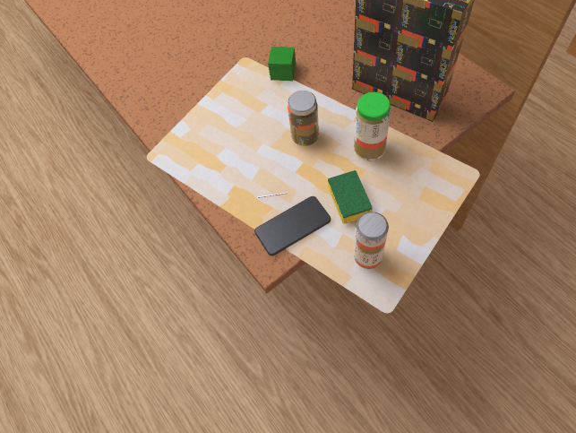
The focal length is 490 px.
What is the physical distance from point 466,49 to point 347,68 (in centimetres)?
29.3

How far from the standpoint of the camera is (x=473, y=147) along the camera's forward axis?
4.519ft

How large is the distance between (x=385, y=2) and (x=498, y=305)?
112.6 centimetres

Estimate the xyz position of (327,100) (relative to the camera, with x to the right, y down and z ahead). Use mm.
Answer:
(90, -263, 1107)

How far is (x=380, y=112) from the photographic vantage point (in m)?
0.90

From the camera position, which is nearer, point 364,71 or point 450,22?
point 450,22

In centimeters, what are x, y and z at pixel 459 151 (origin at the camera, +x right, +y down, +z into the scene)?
(50.4, -19.3, 144.2)

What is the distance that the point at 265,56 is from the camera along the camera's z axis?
1188mm

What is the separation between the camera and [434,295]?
164.5 cm

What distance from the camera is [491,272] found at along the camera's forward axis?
1.66 meters

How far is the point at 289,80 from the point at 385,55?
0.26m

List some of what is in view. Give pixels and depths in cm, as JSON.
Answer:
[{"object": "box", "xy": [408, 36], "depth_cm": 90.3}, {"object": "can", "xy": [370, 239], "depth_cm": 79.9}, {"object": "sponge", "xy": [348, 196], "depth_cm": 95.1}, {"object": "jar", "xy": [372, 125], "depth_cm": 91.3}]

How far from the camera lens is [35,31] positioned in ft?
8.01

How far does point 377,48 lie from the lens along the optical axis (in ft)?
3.19

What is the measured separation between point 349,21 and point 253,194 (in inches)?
21.21

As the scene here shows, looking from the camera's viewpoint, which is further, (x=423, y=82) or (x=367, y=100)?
(x=423, y=82)

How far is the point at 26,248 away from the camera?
1.86 metres
